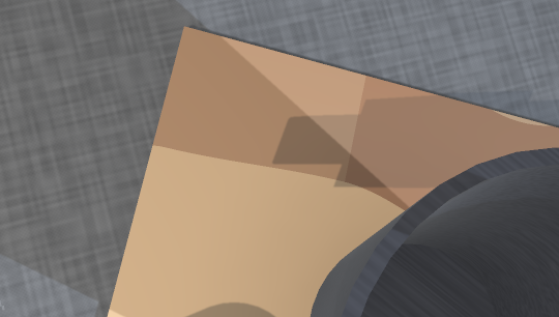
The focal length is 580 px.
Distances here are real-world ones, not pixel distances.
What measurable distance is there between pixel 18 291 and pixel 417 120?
0.130m

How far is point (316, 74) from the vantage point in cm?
18.4

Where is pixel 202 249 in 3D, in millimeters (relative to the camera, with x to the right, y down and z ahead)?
(-23, 27, 171)

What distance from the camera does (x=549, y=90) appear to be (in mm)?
197

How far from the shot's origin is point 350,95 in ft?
0.606

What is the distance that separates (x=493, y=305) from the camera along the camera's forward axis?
0.176 m

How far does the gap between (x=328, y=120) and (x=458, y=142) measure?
0.043 metres

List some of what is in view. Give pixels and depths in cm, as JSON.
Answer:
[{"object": "cup", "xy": [499, 299], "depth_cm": 17.3}]

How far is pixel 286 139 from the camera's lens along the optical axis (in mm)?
180

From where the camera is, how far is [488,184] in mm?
106

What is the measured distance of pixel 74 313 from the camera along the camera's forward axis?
16.5cm

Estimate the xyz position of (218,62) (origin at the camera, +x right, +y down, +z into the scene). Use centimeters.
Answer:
(-1.9, -2.9, 18.0)

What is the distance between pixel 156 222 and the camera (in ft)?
0.559
